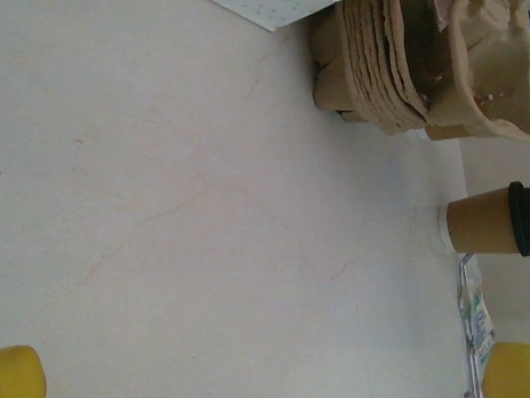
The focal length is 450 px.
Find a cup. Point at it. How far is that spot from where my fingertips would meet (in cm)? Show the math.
Where the fingertips would meet: at (262, 368), depth ≈ 9.4 cm
Cup: at (499, 221), depth ≈ 51.3 cm
Forward = object depth - fingertip depth = 51.3 - 9.4 = 41.9 cm
Right of the fingertips ≈ 27.9 cm
Down from the fingertips ≈ -1.1 cm
Distance = √(forward² + right² + down²) = √(41.9² + 27.9² + (-1.1)²) = 50.4 cm
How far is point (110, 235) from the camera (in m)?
0.186
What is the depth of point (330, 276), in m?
0.326
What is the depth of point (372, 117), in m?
0.316
